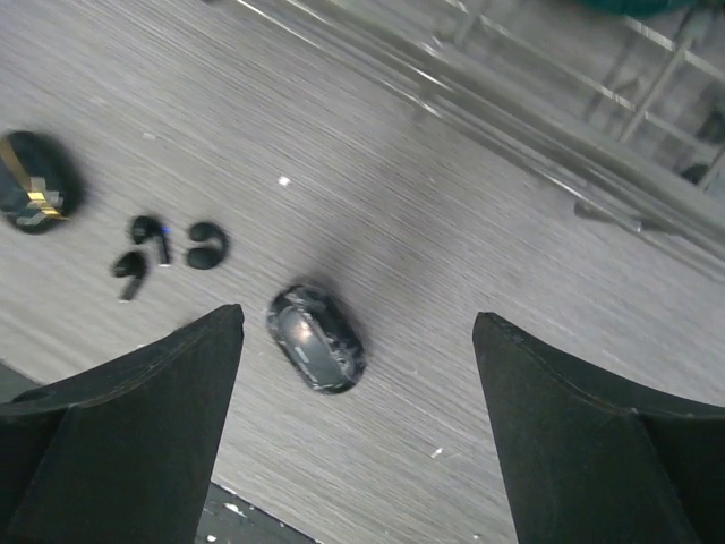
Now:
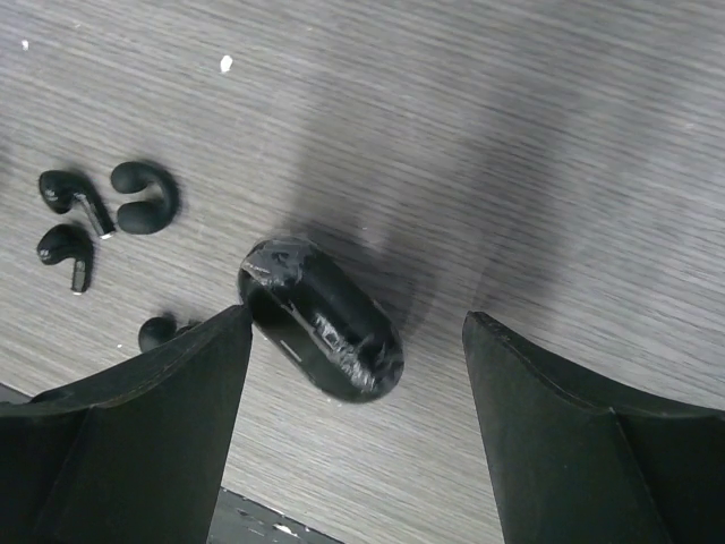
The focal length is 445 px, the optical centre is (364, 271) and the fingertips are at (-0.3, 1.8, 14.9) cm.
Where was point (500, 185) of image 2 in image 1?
[427, 280]
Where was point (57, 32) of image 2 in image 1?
[175, 135]
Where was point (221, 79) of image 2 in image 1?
[277, 188]
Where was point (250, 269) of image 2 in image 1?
[294, 299]
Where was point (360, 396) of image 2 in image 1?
[323, 396]
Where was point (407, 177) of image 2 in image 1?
[376, 266]
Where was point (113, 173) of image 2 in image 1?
[193, 227]
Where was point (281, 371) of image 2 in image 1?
[265, 377]
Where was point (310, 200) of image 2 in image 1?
[316, 268]
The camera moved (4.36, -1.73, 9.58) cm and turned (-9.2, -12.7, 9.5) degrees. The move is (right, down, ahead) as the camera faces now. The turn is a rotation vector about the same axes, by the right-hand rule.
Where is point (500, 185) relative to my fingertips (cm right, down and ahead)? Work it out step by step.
Same point in image 1: (427, 280)
Lens distortion: small
Without the rotation = (427, 280) rotated by (9.2, 12.7, -9.5) degrees = (528, 187)
Disparity in x = 528 - 500 = 28 px
Pixels from centre = 528 - 364 = 164 px
Depth = (focal length * move right - pixels from centre * move ahead) / disparity = (445 * 4.36 - 164 * 9.58) / 28 = (1940.2 - 1571.12) / 28 = 369.08 / 28 = 13.2 cm
Right of the camera = (x - centre x) * depth / focal length = (500 - 364) * 13.2 / 445 = 4.0 cm
Down from the camera = (y - centre y) * depth / focal length = (185 - 271) * 13.2 / 445 = -2.6 cm
Offset = (right, down, depth) - fingertips = (4.0, -2.6, 13.2) - (-0.3, 1.8, 14.9) = (4.3, -4.4, -1.7) cm
If I closed now, would that point be between the fingertips? no
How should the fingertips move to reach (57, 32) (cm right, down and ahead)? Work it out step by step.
Same point in image 1: (175, 135)
Lens distortion: small
Without the rotation = (175, 135) rotated by (9.2, 12.7, -9.5) degrees = (251, 91)
Disparity in x = 251 - 57 = 194 px
Pixels from centre = 251 - 364 = -113 px
Depth = (focal length * move right - pixels from centre * move ahead) / disparity = (445 * 4.36 - (-113) * 9.58) / 194 = (1940.2 - (-1082.54)) / 194 = 3022.74 / 194 = 15.6 cm
Right of the camera: about -10.9 cm
Down from the camera: about -8.5 cm
Offset = (right, down, depth) - fingertips = (-10.9, -8.5, 15.6) - (-0.3, 1.8, 14.9) = (-10.6, -10.3, 0.7) cm
If I closed now, would that point be between the fingertips? no
